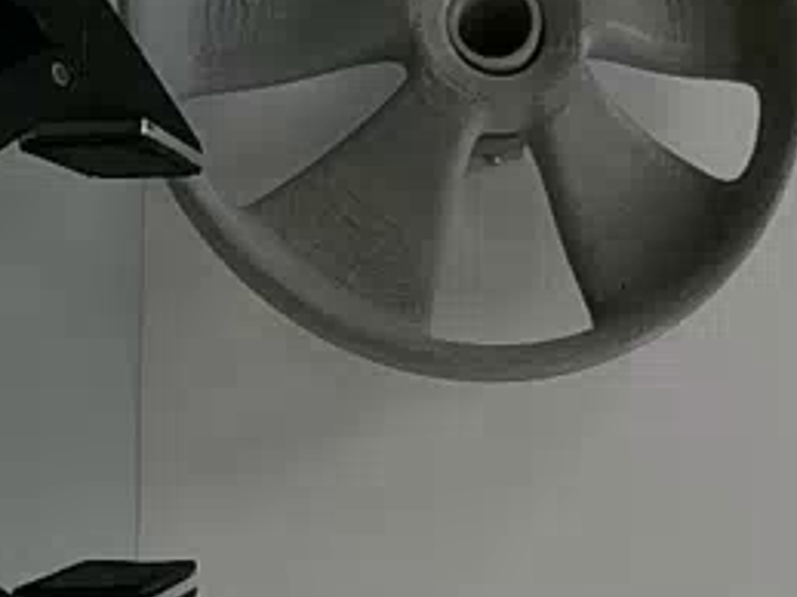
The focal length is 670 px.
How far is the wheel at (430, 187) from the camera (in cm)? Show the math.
Real span ≈ 25.4 cm
Edge pixels: (173, 187), (783, 187)
Span in the image = 783 - 173 = 610 px
Distance = focal length · real span / span in the image = 670 · 25.4 / 610 = 27.9 cm
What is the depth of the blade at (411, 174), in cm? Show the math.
Real span ≈ 8.8 cm
Edge pixels: (329, 275), (466, 108)
Span in the image = √((466 - 329)² + (275 - 108)²) = 216 px
Distance = focal length · real span / span in the image = 670 · 8.8 / 216 = 27.3 cm
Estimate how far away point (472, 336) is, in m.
0.380
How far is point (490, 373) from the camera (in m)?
0.268
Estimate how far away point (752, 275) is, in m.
0.386
